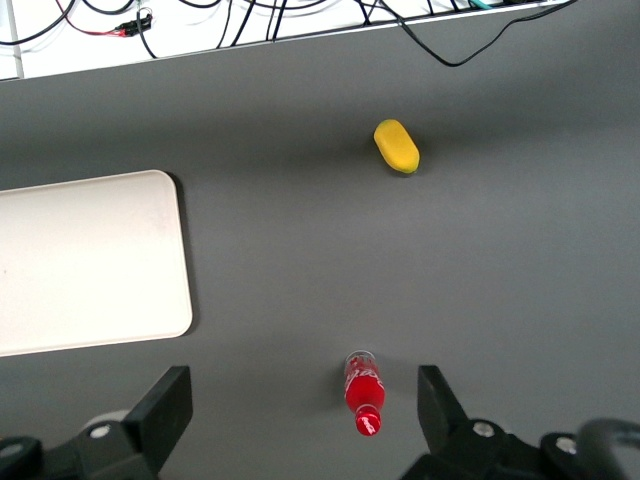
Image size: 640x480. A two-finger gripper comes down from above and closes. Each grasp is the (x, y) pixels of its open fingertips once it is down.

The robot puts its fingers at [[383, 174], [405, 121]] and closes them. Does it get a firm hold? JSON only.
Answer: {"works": true}

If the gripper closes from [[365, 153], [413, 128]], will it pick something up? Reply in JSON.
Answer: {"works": true}

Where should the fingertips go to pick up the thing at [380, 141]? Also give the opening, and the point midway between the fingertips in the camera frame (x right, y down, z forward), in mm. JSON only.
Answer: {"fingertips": [[370, 164], [418, 133]], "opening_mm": 86, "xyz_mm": [105, -138, 585]}

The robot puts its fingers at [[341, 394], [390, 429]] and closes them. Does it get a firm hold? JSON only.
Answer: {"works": true}

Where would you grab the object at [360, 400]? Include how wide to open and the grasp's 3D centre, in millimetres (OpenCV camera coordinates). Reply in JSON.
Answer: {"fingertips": [[345, 408], [387, 403]], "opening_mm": 50, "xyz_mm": [49, 196, 453]}

